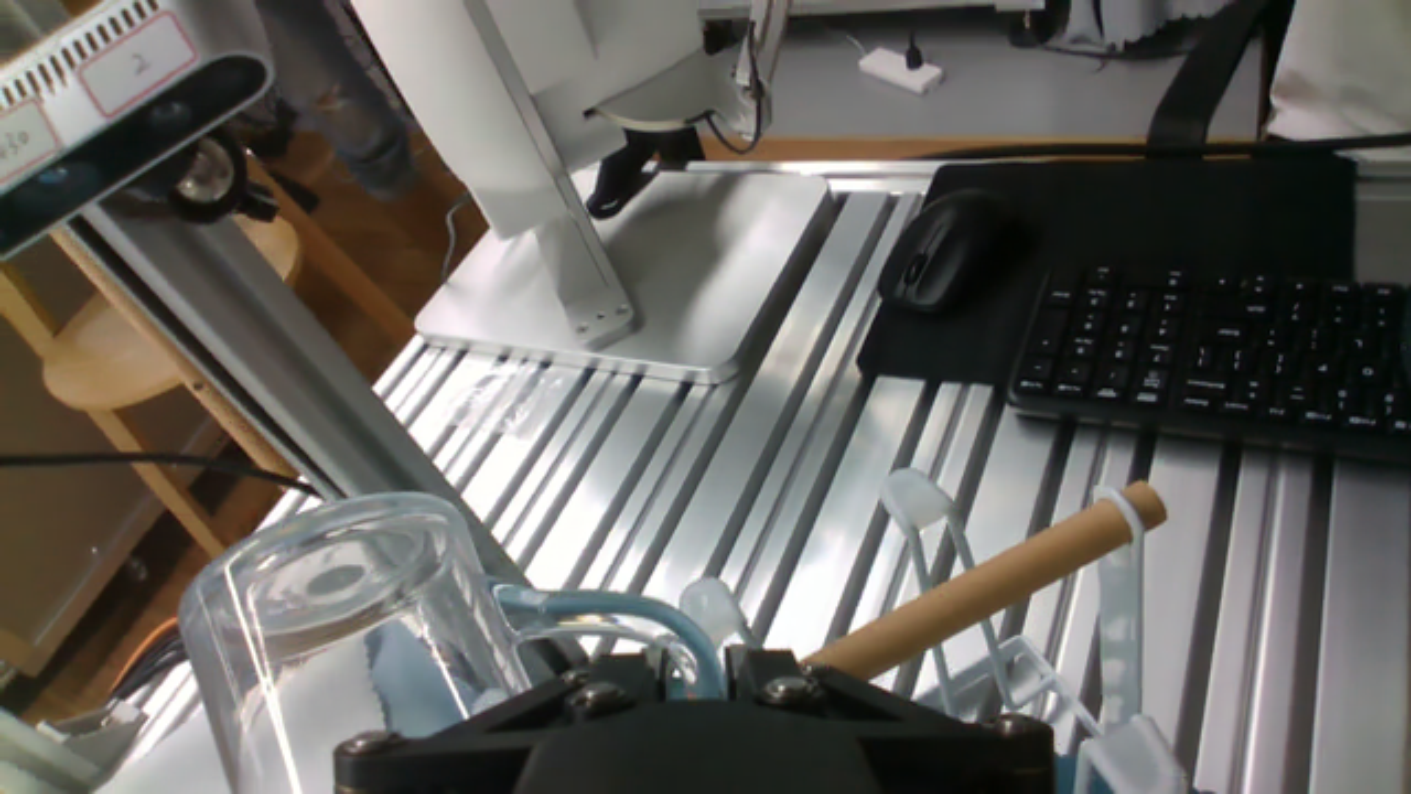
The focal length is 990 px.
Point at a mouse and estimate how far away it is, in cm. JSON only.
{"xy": [949, 243], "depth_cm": 61.5}
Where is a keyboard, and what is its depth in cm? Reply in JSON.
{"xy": [1257, 360], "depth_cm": 50.7}
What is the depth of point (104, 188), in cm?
22.3
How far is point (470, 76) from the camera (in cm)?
55.4
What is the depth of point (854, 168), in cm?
75.8
